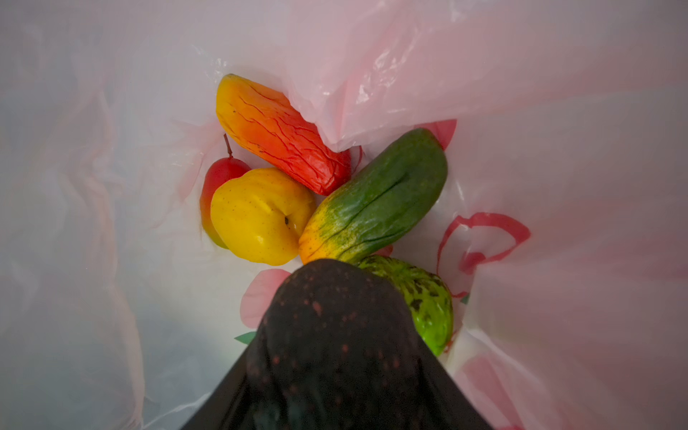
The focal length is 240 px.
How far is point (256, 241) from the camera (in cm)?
16.8
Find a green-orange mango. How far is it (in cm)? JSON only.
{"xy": [376, 200], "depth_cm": 13.4}
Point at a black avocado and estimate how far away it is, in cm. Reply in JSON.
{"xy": [335, 334], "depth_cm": 6.6}
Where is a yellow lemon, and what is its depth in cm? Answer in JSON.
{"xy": [256, 216], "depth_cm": 16.3}
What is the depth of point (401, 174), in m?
0.127
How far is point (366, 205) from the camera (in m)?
0.137
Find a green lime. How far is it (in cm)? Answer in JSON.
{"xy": [424, 305], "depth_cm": 14.1}
